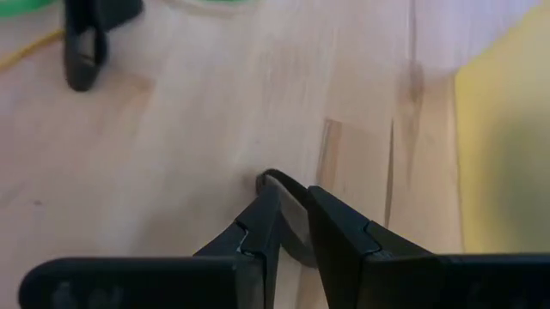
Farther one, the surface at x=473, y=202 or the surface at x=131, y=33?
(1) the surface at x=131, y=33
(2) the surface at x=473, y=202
2
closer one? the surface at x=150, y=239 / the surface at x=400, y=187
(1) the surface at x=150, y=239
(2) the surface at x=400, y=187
1
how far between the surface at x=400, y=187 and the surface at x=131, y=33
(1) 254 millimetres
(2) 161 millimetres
2
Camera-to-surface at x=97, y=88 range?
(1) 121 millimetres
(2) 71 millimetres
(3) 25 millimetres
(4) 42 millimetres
1
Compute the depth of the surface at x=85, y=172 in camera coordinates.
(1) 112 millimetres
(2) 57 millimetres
1
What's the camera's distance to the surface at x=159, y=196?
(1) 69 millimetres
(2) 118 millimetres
2
